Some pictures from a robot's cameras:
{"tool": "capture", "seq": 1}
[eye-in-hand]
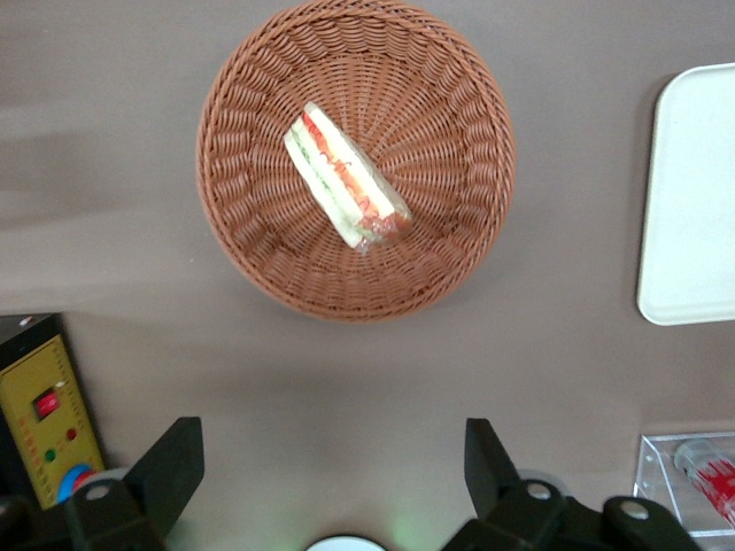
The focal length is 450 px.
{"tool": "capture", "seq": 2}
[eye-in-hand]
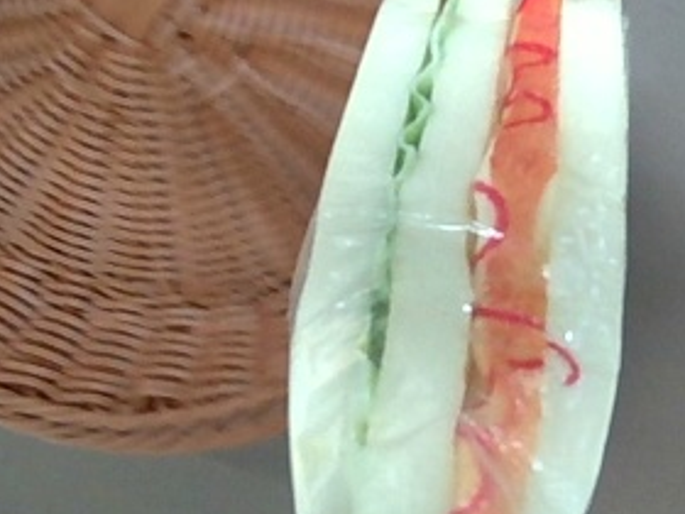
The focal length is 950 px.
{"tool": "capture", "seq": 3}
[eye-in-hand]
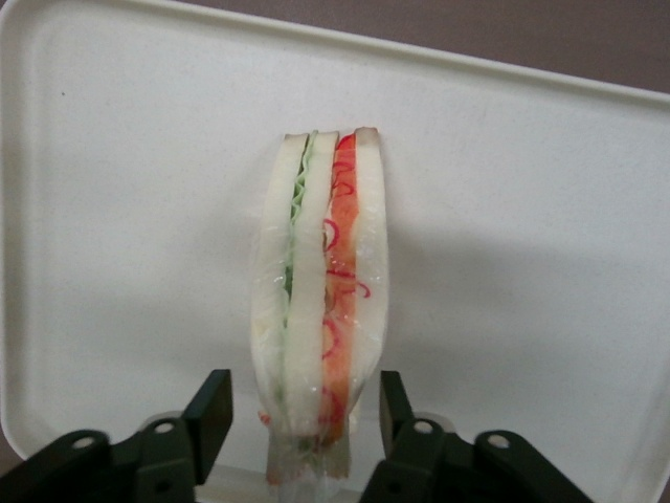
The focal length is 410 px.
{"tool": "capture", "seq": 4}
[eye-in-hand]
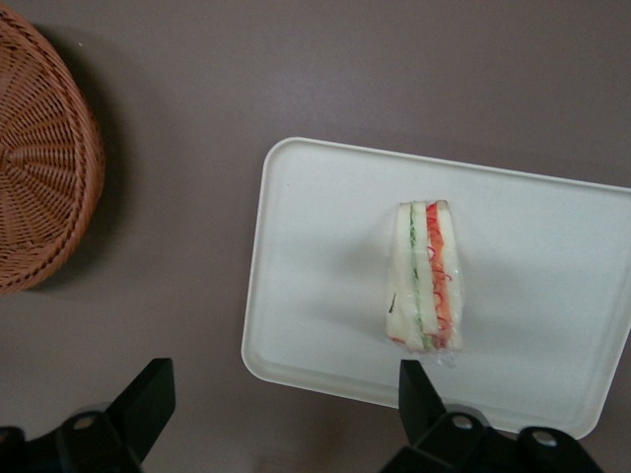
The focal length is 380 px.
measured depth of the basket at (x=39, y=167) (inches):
16.0
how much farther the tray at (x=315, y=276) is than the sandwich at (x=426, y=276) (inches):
3.0
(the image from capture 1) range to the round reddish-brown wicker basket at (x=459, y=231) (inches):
17.7
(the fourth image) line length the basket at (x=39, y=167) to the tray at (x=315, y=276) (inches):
12.5
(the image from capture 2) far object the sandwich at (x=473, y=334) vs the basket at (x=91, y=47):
basket
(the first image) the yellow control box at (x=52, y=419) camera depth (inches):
19.5
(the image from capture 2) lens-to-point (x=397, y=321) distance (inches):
5.8
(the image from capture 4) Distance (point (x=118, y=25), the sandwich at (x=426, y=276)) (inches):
15.3
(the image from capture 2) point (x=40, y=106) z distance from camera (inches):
13.9
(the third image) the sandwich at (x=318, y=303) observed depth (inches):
5.9
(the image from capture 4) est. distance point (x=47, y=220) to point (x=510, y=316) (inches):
19.9
